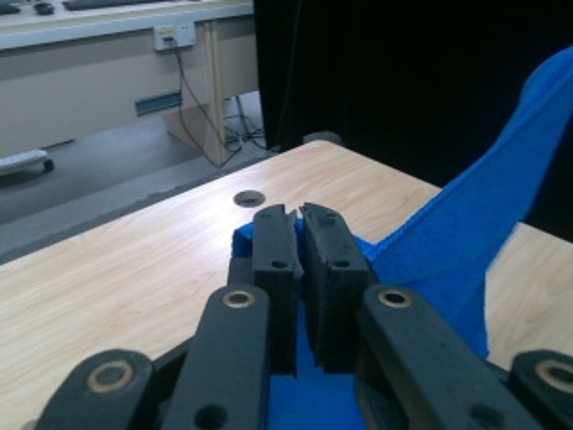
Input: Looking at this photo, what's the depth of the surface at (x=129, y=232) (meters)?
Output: 0.53 m
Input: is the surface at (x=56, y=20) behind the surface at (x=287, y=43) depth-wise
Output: no
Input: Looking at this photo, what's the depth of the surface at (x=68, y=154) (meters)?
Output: 1.96 m
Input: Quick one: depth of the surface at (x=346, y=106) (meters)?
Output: 1.68 m
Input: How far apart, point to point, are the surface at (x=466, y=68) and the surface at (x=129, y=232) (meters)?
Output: 1.16 m
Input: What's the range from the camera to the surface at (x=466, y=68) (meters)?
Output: 1.25 m
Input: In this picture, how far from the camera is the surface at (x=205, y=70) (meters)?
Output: 1.66 m
